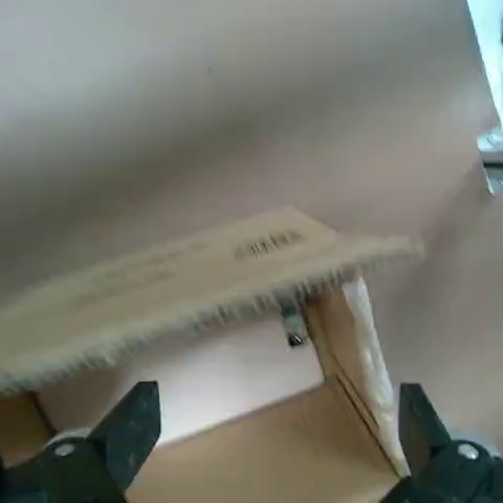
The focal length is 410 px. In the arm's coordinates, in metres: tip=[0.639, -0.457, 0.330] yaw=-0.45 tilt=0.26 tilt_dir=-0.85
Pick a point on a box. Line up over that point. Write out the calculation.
Box: at (324, 444)
Spot straight below the gripper: (232, 239)
Offset right in the picture: about 0.072 m
Offset up in the picture: about -0.186 m
Picture right, in the arm's axes = (cos(yaw), sin(yaw)) = (cos(-0.45), sin(-0.45)) = (0.900, -0.435)
Picture up, in the arm's axes = (-sin(yaw), cos(yaw)) = (0.435, 0.900)
Move = offset right * picture right + offset up * picture up = 0.072 * (0.900, -0.435) + (-0.186) * (0.435, 0.900) = (-0.016, -0.199) m
Goal = tip + move = (0.639, -0.457) + (-0.016, -0.199) = (0.623, -0.656) m
Distance to move = sqrt((-0.016)^2 + (-0.199)^2) = 0.200 m
Lined up already (within 0.02 m)? 0.200 >= 0.02, so no
